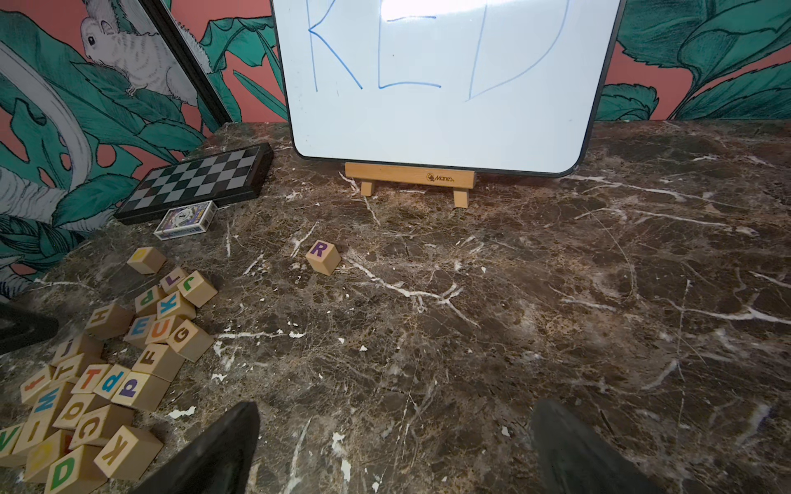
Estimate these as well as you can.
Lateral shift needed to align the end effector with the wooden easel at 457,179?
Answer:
The side-to-side move that centers the gripper on the wooden easel at 457,179 is 82 mm to the right.
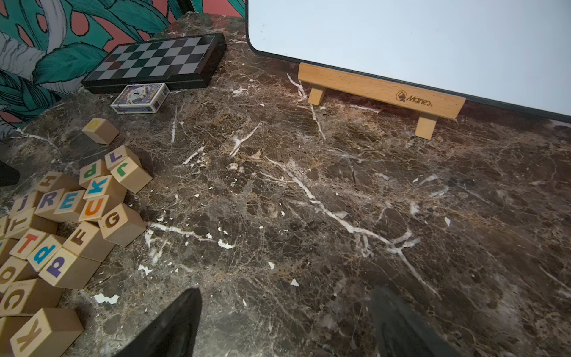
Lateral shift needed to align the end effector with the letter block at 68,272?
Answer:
The side-to-side move that centers the gripper on the letter block at 68,272 is 224 mm to the left.
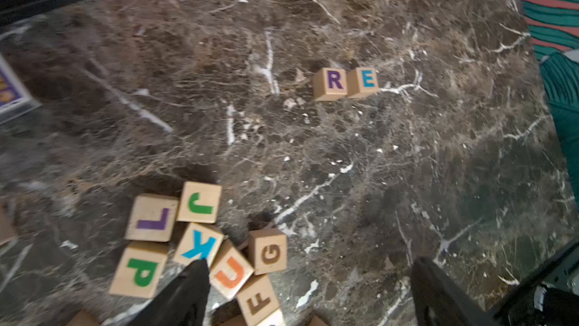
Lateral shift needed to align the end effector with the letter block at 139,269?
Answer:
The side-to-side move that centers the gripper on the letter block at 139,269 is 125 mm to the left.
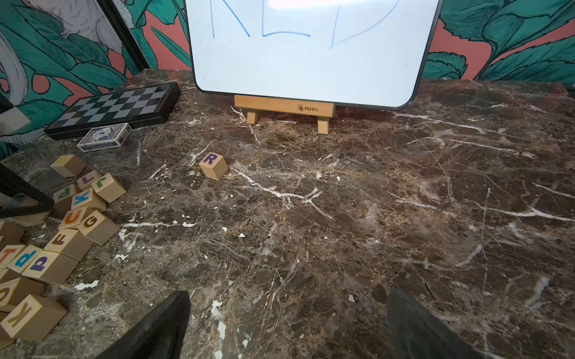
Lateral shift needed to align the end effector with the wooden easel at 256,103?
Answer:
The side-to-side move that centers the gripper on the wooden easel at 256,103 is 57 mm to the left.
